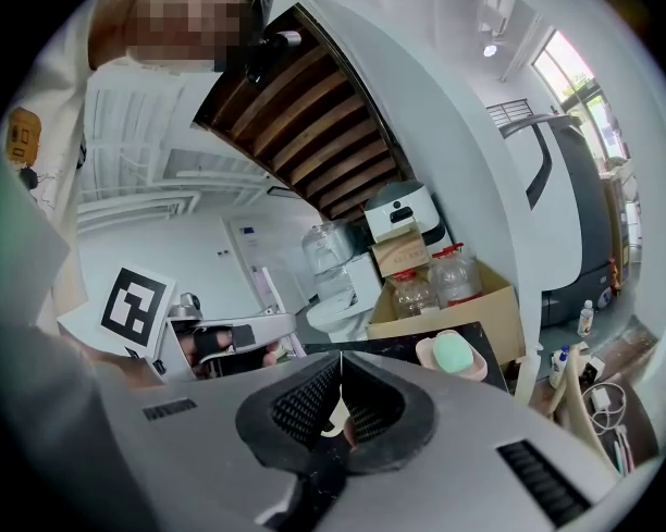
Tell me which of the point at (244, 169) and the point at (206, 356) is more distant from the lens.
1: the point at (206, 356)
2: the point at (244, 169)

2

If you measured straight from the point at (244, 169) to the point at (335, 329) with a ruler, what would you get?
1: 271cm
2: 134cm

1

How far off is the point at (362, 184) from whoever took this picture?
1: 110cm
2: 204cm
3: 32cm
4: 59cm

2

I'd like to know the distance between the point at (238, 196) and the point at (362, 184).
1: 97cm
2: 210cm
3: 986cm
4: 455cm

2

